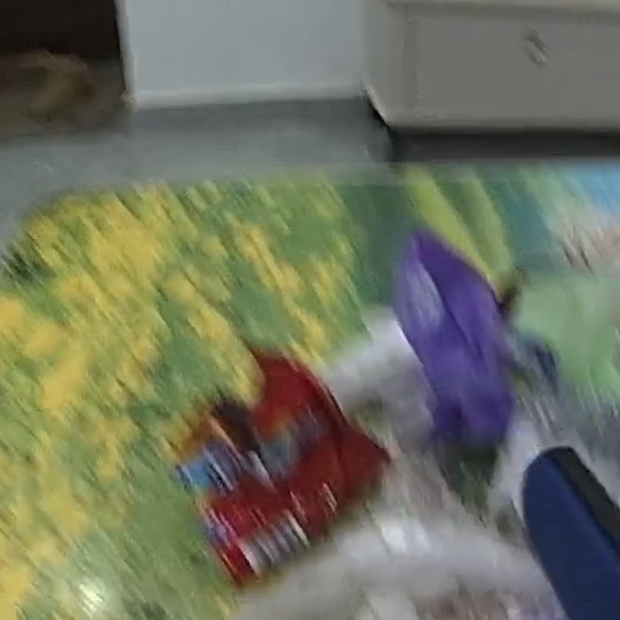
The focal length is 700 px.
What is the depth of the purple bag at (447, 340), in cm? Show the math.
True size: about 3.6 cm
Endpoints: (414, 352), (503, 323)
Apparent size = sqrt((503 - 414)^2 + (352 - 323)^2) = 94 px
Distance = focal length * true size / apparent size = 700 * 3.6 / 94 = 26.8 cm
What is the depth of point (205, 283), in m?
0.402
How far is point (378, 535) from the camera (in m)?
0.219
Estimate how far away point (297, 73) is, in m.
1.703
